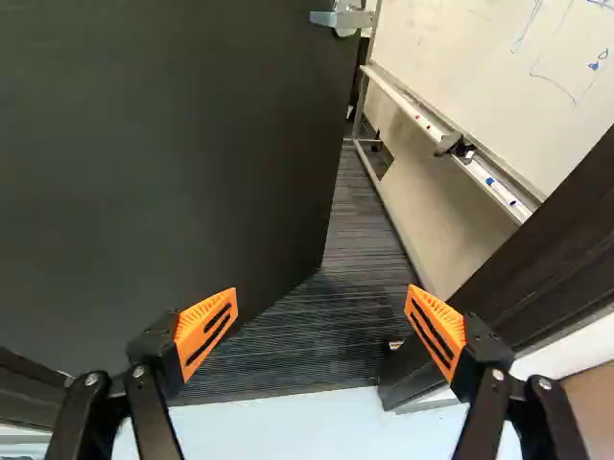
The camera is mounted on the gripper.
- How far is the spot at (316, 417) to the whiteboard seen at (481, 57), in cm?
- My estimate is 130.2cm.
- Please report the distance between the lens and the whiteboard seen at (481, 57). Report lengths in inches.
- The whiteboard seen at (481, 57) sits about 29.2in away.
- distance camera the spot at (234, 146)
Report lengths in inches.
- Estimated at 19.6in.
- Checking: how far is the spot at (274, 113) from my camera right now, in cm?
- That's 52.0cm.
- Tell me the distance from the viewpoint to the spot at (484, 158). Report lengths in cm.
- 75.6cm or so.
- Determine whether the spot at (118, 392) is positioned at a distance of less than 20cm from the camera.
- Yes.
